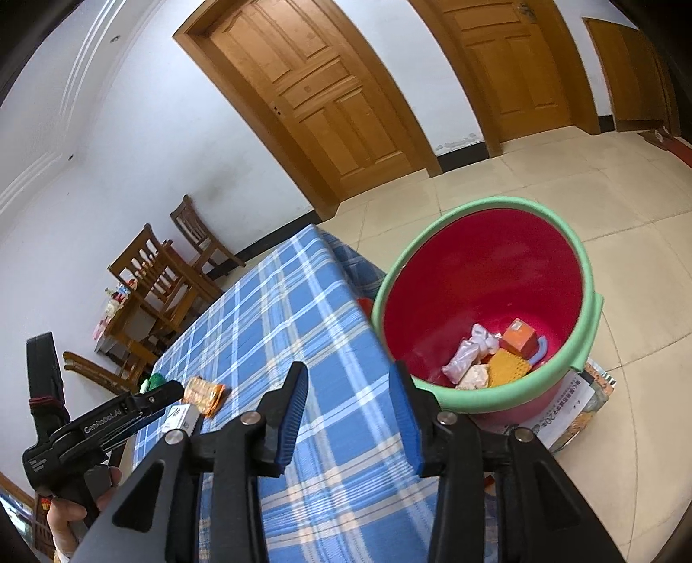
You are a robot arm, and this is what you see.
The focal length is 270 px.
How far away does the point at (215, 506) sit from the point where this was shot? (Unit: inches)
1.7 inches
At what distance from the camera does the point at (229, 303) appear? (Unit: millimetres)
488 millimetres
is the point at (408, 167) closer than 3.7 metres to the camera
yes
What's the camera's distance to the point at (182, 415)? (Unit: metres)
0.278 metres
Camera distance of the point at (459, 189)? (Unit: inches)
52.4 inches
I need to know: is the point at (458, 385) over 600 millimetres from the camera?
no
